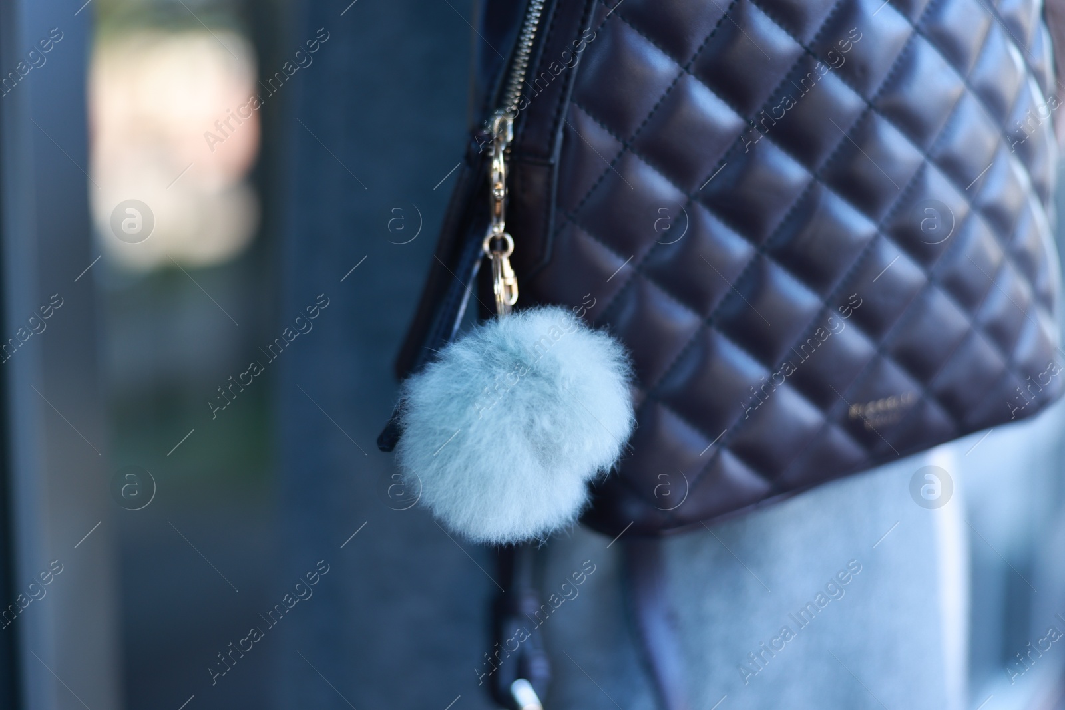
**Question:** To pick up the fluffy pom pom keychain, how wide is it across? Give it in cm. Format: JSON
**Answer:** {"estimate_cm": 7.9}

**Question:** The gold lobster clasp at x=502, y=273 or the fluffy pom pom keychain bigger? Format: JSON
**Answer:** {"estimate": "fluffy pom pom keychain"}

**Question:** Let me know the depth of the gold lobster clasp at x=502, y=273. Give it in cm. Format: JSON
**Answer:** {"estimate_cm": 30.8}

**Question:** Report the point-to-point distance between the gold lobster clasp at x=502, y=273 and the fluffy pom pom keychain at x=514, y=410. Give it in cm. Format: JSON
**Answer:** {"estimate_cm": 5.3}

